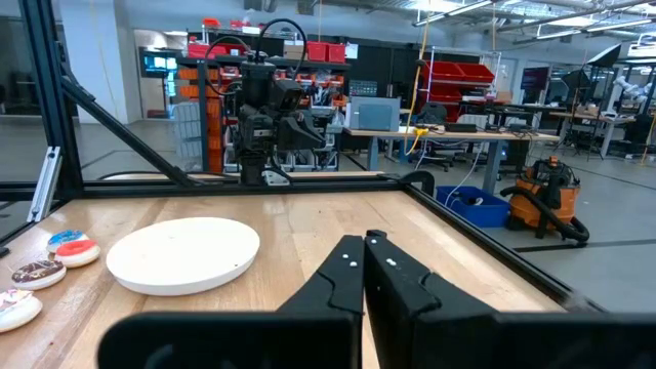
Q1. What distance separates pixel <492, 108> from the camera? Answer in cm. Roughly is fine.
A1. 317 cm.

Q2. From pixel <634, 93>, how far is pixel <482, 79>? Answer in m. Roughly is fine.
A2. 2.96 m.

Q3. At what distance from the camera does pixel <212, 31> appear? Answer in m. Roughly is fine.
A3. 3.36 m.

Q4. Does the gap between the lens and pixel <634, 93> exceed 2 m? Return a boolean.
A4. True

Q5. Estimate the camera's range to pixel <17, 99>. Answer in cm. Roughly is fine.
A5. 433 cm.

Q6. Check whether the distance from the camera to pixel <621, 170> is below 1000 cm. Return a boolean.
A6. True

